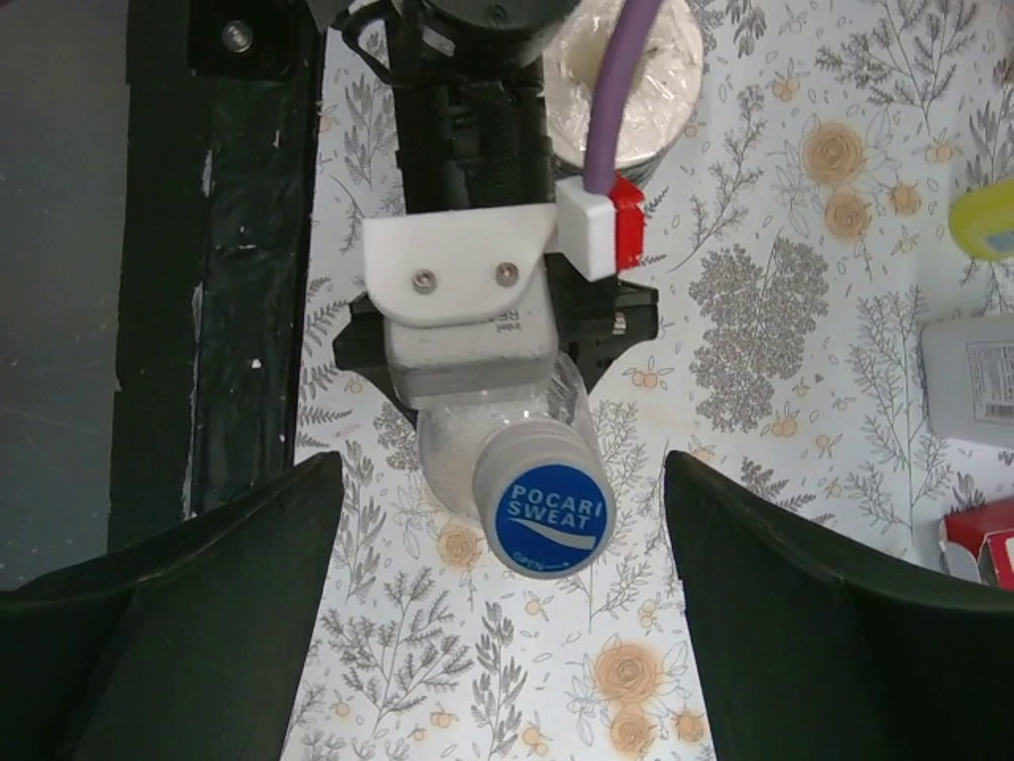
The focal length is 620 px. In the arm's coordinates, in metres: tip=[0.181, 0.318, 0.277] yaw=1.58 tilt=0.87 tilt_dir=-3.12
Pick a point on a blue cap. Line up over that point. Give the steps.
Blue cap: at (544, 517)
Where the gripper would land: (501, 467)
Error right in the image: about 0.009 m
Error up in the image: about -0.008 m
Image right, in the arm's axes = (cos(yaw), sin(yaw)) = (cos(1.58), sin(1.58)) = (-0.009, 1.000)
Image up, in the arm's axes = (-sin(yaw), cos(yaw)) = (-1.000, -0.009)
Move = error right * image right + error up * image up = 0.009 * (-0.009, 1.000) + (-0.008) * (-1.000, -0.009) = (0.008, 0.009) m
Goal = tip + move = (0.181, 0.318) + (0.008, 0.009) = (0.189, 0.327) m
Distance to move = sqrt(0.008^2 + 0.009^2) = 0.012 m
Lined up already (within 0.02 m)? 0.012 < 0.02, so yes
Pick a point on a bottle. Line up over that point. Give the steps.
Bottle: at (460, 443)
Where the gripper would land: (501, 467)
Error right in the image: about -0.012 m
Error up in the image: about 0.004 m
Image right, in the arm's axes = (cos(yaw), sin(yaw)) = (cos(1.58), sin(1.58)) = (-0.009, 1.000)
Image up, in the arm's axes = (-sin(yaw), cos(yaw)) = (-1.000, -0.009)
Move = error right * image right + error up * image up = -0.012 * (-0.009, 1.000) + 0.004 * (-1.000, -0.009) = (-0.004, -0.012) m
Goal = tip + move = (0.181, 0.318) + (-0.004, -0.012) = (0.177, 0.306) m
Distance to move = sqrt((-0.004)^2 + (-0.012)^2) = 0.013 m
Lined up already (within 0.02 m)? 0.013 < 0.02, so yes
